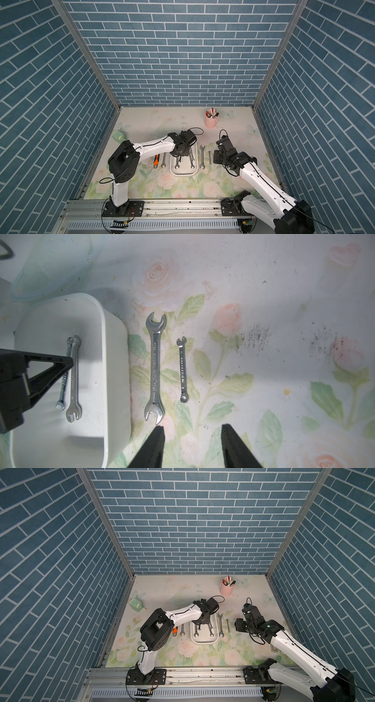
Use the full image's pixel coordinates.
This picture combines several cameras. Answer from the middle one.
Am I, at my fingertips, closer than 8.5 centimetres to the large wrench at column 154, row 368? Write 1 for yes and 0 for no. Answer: 0
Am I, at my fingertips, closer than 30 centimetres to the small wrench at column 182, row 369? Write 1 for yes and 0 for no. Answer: 1
